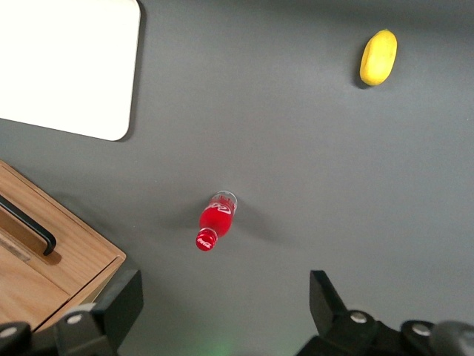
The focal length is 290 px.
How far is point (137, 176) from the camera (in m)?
0.582
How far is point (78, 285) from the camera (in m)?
0.488
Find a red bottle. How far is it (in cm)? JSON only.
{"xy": [218, 215], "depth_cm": 46.3}
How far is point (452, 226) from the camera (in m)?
0.564
